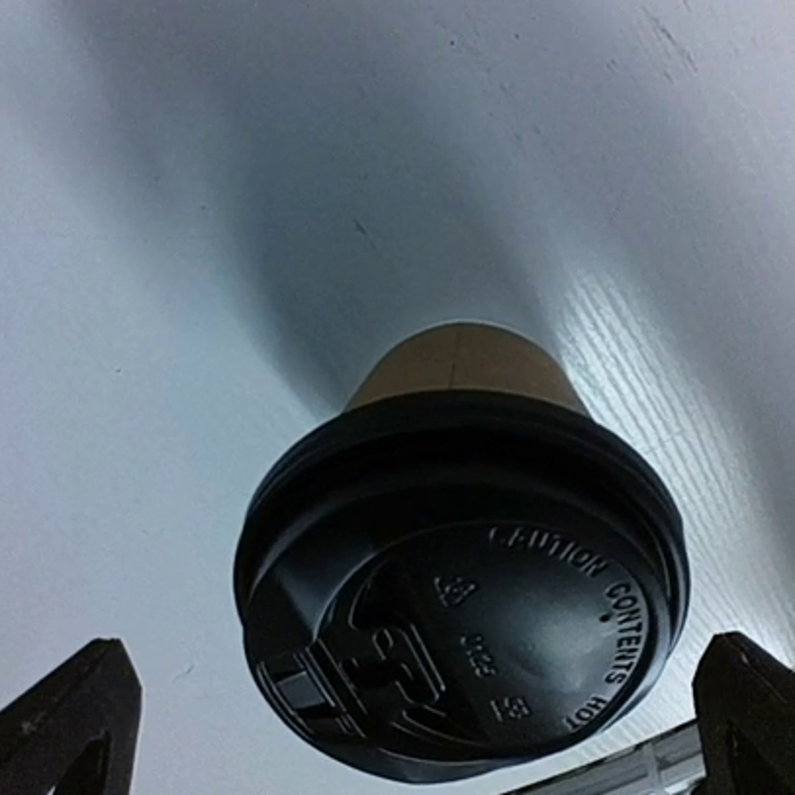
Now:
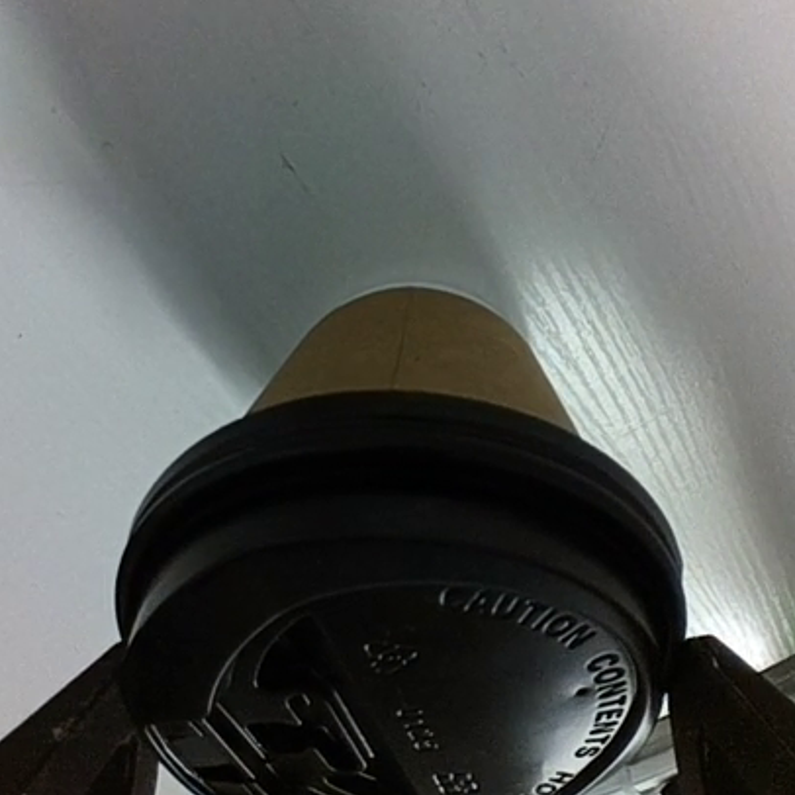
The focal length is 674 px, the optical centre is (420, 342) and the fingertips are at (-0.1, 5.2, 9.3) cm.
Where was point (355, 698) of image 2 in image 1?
[428, 632]
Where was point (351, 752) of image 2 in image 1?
[426, 684]
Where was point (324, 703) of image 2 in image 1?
[403, 639]
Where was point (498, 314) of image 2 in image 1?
[536, 344]
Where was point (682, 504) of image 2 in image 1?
[699, 514]
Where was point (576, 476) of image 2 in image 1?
[592, 447]
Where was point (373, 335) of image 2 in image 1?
[432, 355]
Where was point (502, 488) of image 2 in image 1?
[539, 462]
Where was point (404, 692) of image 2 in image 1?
[465, 620]
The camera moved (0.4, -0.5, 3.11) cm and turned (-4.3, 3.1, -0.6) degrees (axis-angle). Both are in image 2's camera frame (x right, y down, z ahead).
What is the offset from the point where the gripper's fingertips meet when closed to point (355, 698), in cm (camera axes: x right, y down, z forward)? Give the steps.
In image 1: (428, 632)
Lens distortion: too large to triangulate
Depth by eye ≈ 7.6 cm
Right of the camera ≈ -0.8 cm
Down from the camera ≈ 4.5 cm
Offset = (right, down, depth) - fingertips = (-0.8, 4.5, 7.6) - (-0.1, 5.2, 9.3) = (-0.7, -0.7, -1.7) cm
Between the fingers? maybe
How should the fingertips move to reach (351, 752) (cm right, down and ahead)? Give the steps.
In image 1: (426, 684)
Lens distortion: too large to triangulate
Depth by eye ≈ 8.1 cm
Right of the camera ≈ -1.0 cm
Down from the camera ≈ 5.7 cm
Offset = (right, down, depth) - fingertips = (-1.0, 5.7, 8.1) - (-0.1, 5.2, 9.3) = (-0.9, 0.5, -1.2) cm
Between the fingers? yes
